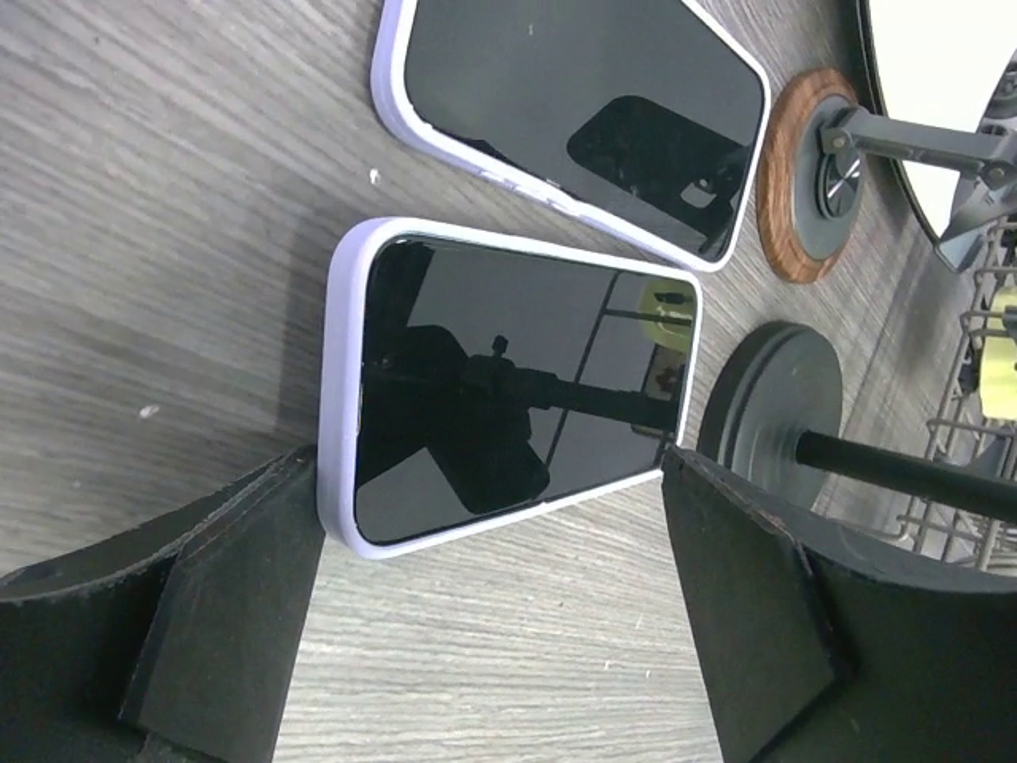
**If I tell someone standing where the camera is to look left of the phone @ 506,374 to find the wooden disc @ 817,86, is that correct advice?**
no

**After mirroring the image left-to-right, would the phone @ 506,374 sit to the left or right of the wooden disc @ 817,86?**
right

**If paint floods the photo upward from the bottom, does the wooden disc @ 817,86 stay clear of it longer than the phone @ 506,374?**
yes

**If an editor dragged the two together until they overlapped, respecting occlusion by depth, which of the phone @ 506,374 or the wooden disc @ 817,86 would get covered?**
the wooden disc

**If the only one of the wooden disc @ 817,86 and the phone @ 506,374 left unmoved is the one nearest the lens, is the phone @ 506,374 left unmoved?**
yes

